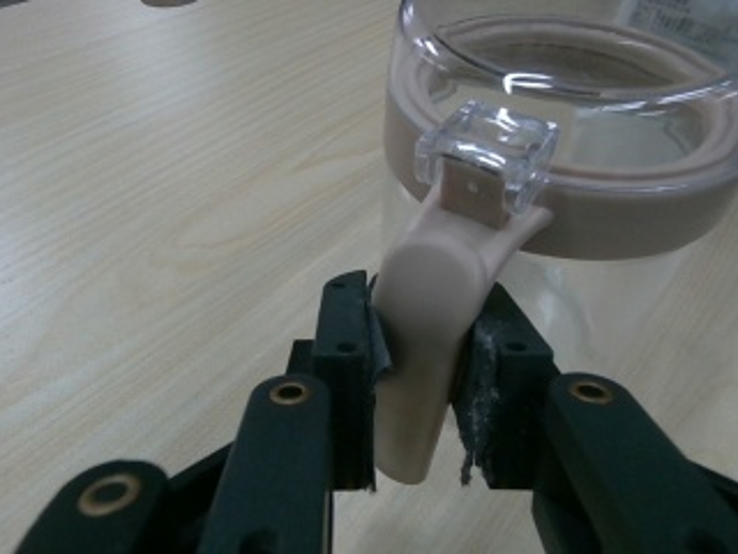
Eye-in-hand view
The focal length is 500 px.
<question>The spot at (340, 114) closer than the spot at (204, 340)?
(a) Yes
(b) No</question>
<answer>(b)</answer>
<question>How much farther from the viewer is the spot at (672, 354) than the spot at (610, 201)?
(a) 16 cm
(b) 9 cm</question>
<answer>(b)</answer>
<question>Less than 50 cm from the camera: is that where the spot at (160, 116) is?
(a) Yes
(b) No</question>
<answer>(a)</answer>
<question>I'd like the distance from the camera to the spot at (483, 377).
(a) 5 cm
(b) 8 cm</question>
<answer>(b)</answer>
